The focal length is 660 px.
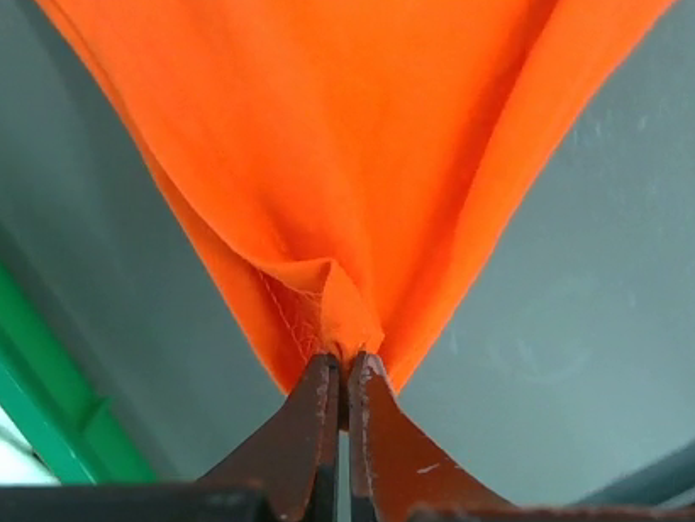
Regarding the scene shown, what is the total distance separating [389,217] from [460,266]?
0.110ft

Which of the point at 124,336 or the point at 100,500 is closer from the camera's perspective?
the point at 100,500

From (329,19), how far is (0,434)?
7.98 inches

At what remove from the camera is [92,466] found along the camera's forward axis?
0.716ft

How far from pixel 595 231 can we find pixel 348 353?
0.164m

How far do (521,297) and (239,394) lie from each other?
0.125 metres

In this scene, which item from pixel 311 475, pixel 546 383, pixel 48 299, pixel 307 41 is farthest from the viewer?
pixel 546 383

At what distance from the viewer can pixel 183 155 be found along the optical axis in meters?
0.217

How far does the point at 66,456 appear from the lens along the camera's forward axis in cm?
21.3

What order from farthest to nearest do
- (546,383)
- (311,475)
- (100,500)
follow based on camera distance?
(546,383) > (311,475) > (100,500)

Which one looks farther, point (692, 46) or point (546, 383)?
point (546, 383)

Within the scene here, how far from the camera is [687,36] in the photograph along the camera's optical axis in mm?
256

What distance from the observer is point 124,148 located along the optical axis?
252 millimetres

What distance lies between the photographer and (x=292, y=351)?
18.1 centimetres

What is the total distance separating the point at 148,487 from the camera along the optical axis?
3.4 centimetres

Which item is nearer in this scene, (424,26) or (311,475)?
(311,475)

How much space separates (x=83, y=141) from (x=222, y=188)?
0.071 metres

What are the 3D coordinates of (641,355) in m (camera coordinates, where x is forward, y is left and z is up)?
(0.287, -0.128, -0.041)

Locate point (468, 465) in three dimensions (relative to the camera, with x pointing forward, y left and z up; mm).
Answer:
(293, -54, -92)

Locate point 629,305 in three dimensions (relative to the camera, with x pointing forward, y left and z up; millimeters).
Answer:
(281, -120, -19)

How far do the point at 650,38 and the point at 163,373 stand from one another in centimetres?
23.4

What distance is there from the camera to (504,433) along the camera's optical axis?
291 millimetres

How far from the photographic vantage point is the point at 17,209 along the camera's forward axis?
25.5 cm
